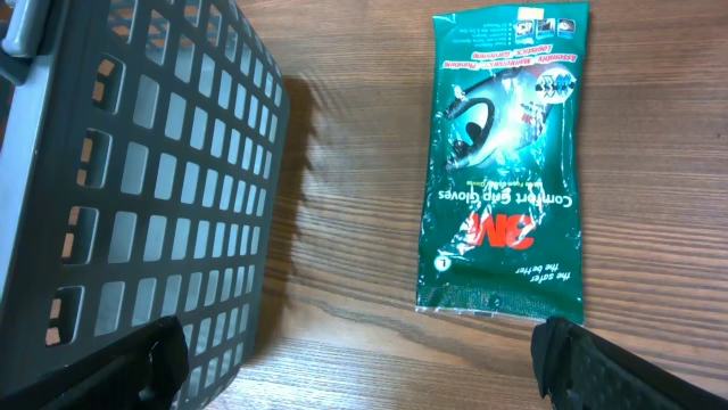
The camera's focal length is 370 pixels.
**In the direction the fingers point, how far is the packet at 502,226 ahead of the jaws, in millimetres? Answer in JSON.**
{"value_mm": 220}

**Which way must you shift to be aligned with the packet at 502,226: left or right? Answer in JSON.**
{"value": "right"}

